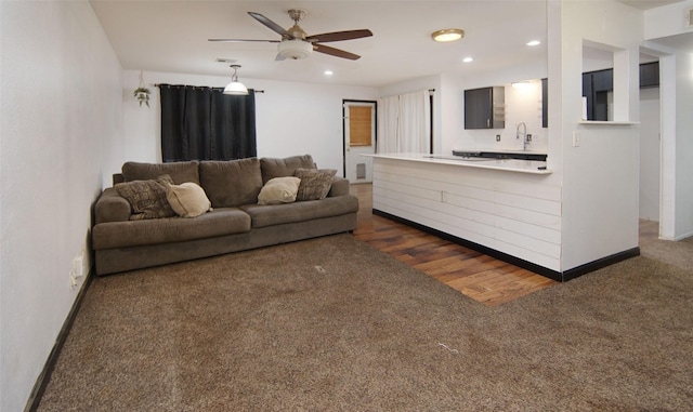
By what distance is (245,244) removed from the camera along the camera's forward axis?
13.2ft

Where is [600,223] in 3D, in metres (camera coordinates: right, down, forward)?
(2.20, 0.15, 3.37)

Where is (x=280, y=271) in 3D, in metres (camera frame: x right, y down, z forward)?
(-0.58, 0.59, 3.44)

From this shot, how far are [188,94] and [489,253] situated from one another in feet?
19.2

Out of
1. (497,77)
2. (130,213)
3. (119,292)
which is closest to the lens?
(119,292)

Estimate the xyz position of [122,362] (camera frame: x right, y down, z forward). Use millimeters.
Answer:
(-1182, 830, 2055)

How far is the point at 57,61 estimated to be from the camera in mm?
2383

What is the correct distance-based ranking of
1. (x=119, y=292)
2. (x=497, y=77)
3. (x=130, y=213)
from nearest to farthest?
(x=119, y=292) < (x=130, y=213) < (x=497, y=77)

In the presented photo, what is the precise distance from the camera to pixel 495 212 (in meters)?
3.71

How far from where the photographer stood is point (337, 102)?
8602 millimetres

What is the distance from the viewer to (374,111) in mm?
9125

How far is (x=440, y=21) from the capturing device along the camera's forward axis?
3938 mm

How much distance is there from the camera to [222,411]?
1669 mm

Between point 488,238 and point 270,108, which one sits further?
point 270,108

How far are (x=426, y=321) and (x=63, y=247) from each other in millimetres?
2285

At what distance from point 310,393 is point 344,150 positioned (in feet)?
24.2

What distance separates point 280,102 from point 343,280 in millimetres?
5633

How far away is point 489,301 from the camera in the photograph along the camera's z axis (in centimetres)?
279

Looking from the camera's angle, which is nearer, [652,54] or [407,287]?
[407,287]

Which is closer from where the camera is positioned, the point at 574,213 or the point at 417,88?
the point at 574,213

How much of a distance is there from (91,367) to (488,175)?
3412 millimetres

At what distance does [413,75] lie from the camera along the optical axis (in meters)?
7.20

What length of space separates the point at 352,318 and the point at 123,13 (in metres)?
3.56
